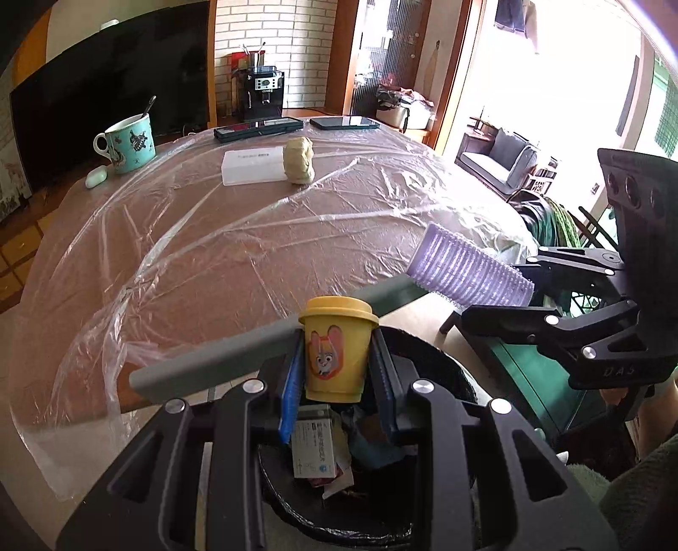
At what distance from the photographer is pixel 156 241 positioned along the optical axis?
0.21 m

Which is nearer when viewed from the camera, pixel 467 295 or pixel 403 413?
pixel 403 413

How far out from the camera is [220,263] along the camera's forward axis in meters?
0.20

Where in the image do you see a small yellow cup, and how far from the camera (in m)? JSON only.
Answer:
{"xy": [337, 352], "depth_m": 0.103}

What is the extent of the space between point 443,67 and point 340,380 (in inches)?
77.31

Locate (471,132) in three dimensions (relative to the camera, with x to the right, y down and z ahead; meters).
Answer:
(1.409, -1.512, 2.150)

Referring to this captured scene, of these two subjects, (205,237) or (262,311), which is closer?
(262,311)

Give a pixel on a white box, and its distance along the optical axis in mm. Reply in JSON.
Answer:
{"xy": [252, 165], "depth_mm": 272}

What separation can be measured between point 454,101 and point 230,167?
69.96 inches

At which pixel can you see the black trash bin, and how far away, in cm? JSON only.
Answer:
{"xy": [449, 373], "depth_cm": 26.7}

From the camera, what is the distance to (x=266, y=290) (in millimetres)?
189

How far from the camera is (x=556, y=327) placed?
8.6cm

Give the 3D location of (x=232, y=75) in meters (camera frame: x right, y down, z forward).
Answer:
(-0.646, -1.253, 1.163)

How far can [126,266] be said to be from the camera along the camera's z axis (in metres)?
0.18

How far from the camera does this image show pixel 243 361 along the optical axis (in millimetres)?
142

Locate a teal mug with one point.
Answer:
(127, 144)

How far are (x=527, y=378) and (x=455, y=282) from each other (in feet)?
3.34

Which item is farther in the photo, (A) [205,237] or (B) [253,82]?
(B) [253,82]

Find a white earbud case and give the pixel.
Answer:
(95, 176)

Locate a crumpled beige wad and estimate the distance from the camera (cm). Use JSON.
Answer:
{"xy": [299, 161], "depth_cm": 26.0}

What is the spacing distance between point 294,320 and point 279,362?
5.7 cm

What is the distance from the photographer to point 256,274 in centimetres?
19.7

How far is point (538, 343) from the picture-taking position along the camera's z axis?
3.80 inches
